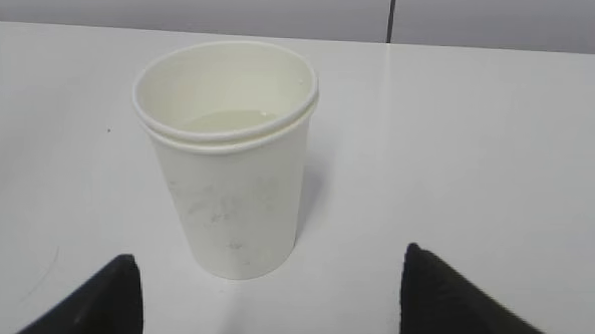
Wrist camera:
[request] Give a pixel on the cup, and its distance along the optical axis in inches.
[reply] (229, 188), 7 inches
